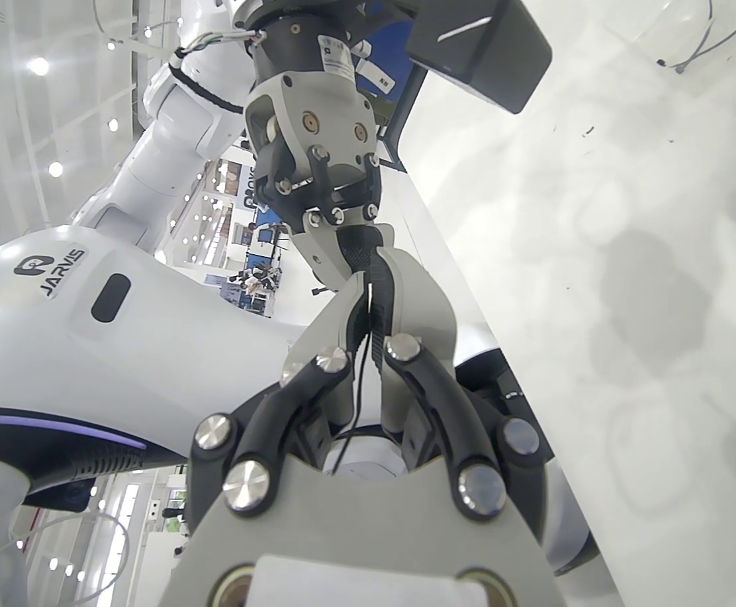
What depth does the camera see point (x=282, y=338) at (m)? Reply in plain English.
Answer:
The z-distance from the camera to point (x=282, y=338) is 0.469 m.
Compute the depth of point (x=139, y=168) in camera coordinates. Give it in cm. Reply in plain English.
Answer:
From where the picture was taken, point (x=139, y=168) is about 37.5 cm away.
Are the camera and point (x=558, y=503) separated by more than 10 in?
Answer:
Yes
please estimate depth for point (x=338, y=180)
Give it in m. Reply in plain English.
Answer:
The distance from the camera to point (x=338, y=180) is 0.180 m.
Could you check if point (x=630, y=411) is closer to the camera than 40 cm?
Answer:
Yes
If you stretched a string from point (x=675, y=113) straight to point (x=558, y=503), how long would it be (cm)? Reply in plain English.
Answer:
The distance separating point (x=675, y=113) and point (x=558, y=503) is roughly 65.6 cm.
